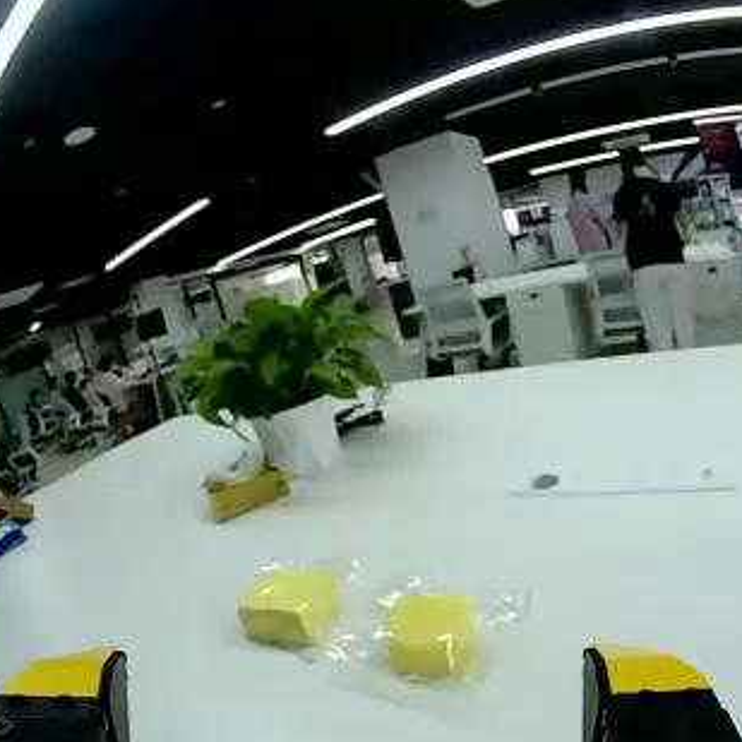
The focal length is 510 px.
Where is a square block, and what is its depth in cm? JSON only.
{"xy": [291, 606], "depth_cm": 45.4}
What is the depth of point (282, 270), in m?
5.474
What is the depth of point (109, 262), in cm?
508.3
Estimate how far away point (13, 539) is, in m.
1.009
